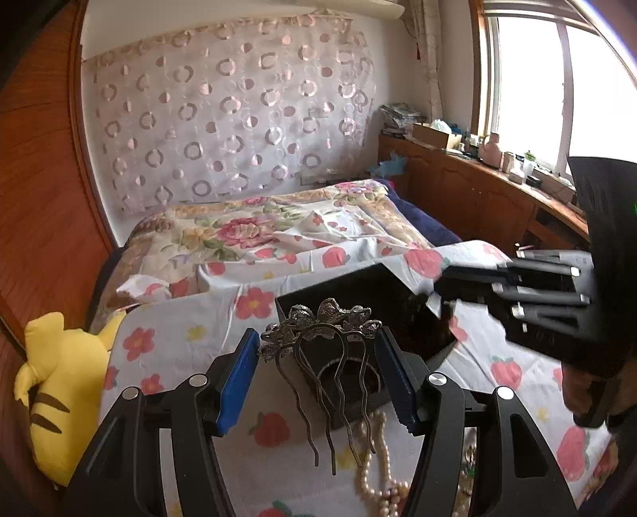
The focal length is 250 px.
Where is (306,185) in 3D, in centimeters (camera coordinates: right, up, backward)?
(-10.3, 74.4, -205.1)

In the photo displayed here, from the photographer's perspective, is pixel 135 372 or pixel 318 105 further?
pixel 318 105

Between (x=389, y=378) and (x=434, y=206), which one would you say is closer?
(x=389, y=378)

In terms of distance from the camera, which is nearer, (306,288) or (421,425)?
(421,425)

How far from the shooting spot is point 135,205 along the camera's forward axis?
155.1cm

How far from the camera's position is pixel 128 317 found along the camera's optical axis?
10.89 inches

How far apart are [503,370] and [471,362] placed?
0.049 meters

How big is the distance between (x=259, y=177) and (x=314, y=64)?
1.060 m

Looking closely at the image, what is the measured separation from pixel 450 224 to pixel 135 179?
7.827ft

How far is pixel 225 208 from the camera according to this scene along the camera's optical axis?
117.0 centimetres

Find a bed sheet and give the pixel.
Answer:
(191, 338)

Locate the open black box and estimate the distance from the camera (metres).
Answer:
(378,286), 0.275 metres

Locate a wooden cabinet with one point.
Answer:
(477, 191)

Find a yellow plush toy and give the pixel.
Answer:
(59,397)

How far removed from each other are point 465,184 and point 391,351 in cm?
159.9

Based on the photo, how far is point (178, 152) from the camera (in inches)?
58.28

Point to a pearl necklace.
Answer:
(376,469)

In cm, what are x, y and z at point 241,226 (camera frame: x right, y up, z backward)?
(-33.7, 19.2, -102.5)

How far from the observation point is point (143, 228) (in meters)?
0.977

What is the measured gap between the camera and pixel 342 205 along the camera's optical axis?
1.184 metres

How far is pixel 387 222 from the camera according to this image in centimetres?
101.9

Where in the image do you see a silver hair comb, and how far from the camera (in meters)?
[324, 322], 0.122 meters

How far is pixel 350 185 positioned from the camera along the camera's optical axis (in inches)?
52.92
